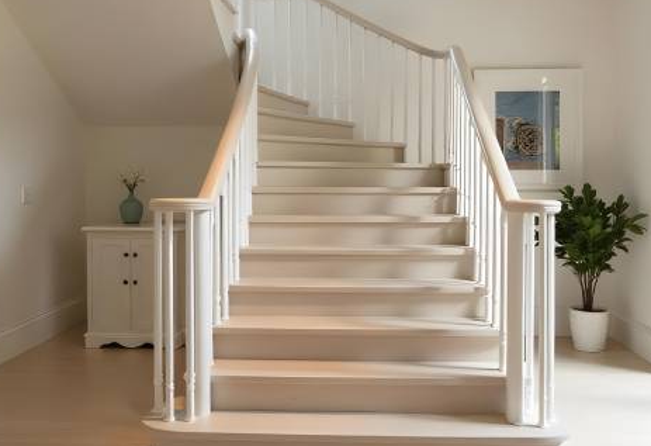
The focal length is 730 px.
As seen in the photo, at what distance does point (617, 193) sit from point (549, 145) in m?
0.59

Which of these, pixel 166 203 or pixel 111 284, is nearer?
pixel 166 203

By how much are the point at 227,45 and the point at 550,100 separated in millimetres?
2438

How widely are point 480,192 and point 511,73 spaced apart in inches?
79.5

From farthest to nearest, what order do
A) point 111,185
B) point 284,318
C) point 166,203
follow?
point 111,185 → point 284,318 → point 166,203

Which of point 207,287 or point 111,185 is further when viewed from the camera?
point 111,185

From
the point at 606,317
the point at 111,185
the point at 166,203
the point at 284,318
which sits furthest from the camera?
the point at 111,185

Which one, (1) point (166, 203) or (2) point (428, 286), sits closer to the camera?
(1) point (166, 203)

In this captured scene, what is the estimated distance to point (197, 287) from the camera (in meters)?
3.03

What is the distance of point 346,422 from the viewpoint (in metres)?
3.03

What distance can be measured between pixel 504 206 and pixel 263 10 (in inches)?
136

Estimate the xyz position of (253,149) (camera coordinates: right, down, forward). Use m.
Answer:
(-0.44, -0.45, 4.46)

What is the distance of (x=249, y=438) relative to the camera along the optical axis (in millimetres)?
2912

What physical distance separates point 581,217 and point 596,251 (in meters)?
0.25

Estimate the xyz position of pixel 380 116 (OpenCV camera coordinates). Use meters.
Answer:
(0.43, -0.84, 5.73)

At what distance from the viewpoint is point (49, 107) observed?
17.0ft

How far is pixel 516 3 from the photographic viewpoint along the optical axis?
5460mm

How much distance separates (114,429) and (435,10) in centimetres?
385

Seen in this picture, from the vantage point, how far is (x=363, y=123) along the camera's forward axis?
5.74 m

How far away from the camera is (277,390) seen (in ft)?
10.5

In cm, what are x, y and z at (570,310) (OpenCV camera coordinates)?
(168, 60, 513)

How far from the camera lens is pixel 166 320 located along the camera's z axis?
310 centimetres

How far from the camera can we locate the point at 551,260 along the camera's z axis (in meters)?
2.89
